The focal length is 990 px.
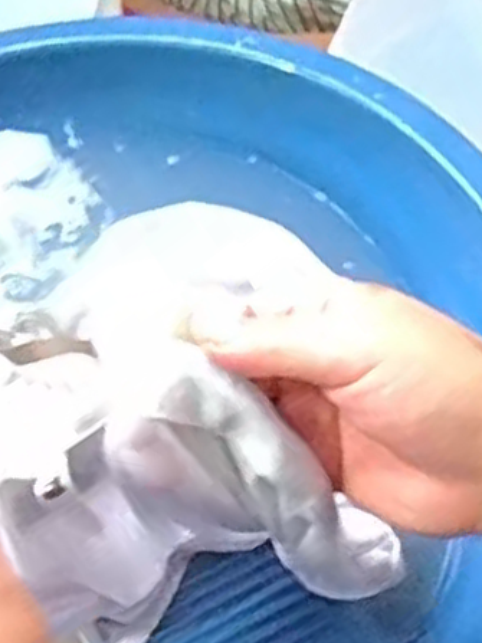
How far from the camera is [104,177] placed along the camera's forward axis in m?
0.599

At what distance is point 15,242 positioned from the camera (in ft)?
1.909

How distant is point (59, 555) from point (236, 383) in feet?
0.430

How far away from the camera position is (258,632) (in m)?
0.427

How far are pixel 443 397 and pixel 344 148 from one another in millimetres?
297

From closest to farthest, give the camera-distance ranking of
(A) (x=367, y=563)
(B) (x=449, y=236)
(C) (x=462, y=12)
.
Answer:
(A) (x=367, y=563), (B) (x=449, y=236), (C) (x=462, y=12)

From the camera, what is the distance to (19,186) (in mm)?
597

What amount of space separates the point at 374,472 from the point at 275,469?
0.034 meters

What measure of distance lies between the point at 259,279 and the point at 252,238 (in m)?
0.028

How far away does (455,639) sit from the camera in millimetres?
391

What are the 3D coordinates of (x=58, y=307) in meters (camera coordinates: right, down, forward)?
(-0.101, -0.007, 0.558)

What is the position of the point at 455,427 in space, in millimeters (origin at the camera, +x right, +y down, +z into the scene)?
(63, 31, 288)

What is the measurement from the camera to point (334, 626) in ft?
1.362

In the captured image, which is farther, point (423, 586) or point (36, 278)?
point (36, 278)

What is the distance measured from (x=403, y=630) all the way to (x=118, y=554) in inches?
4.86

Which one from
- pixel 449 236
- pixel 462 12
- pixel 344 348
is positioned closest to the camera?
pixel 344 348

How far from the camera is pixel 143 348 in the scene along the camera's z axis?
1.794 ft

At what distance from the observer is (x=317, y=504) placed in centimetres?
33.8

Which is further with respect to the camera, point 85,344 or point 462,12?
point 462,12

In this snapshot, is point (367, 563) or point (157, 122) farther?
point (157, 122)

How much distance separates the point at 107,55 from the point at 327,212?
152mm

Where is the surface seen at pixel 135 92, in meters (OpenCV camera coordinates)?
(-0.060, -0.129, 0.590)

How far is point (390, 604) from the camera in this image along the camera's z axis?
0.409 meters
